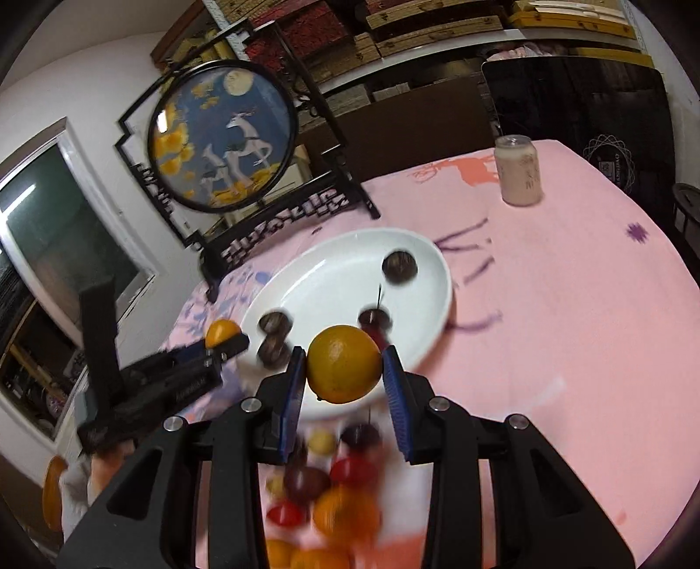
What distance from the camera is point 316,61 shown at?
0.831 m

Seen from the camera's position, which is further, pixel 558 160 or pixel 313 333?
pixel 558 160

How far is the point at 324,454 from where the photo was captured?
185 millimetres

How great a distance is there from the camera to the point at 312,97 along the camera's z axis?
1.277 ft

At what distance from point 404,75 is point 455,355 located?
45.70 inches

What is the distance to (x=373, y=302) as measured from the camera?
0.986ft

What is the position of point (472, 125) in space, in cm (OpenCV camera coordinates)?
(50.0, -63.6, 84.6)

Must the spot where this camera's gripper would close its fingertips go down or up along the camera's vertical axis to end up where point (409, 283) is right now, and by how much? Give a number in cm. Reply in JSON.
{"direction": "up", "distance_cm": 3.9}

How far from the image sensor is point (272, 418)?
2.98 inches

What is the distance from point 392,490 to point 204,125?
583 millimetres

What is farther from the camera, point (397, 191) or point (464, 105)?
point (464, 105)

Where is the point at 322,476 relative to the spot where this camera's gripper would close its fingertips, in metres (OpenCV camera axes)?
(-0.019, 0.100, 0.028)

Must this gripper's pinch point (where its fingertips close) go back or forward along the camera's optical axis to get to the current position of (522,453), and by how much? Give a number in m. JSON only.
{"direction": "back", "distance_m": 0.077}

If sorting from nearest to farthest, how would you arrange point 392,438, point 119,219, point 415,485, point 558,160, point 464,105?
point 415,485, point 392,438, point 558,160, point 464,105, point 119,219

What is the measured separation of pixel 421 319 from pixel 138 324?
138.1cm

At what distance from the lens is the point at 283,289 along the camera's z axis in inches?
14.75

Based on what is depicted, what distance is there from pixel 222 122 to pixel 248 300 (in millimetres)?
334

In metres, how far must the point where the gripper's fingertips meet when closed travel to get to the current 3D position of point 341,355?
0.018

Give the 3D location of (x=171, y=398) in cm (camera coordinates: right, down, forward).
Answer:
(-10.9, 7.0, 13.1)

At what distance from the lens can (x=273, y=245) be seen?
22.38 inches

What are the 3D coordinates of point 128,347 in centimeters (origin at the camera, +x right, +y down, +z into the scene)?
(-106.8, 30.3, 97.2)

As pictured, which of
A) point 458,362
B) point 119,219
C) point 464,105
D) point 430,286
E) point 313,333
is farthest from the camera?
point 119,219

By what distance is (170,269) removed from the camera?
1.220 m

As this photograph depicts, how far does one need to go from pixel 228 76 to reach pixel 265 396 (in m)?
0.522

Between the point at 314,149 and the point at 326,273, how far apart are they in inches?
38.79

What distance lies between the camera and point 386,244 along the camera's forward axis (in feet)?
1.126
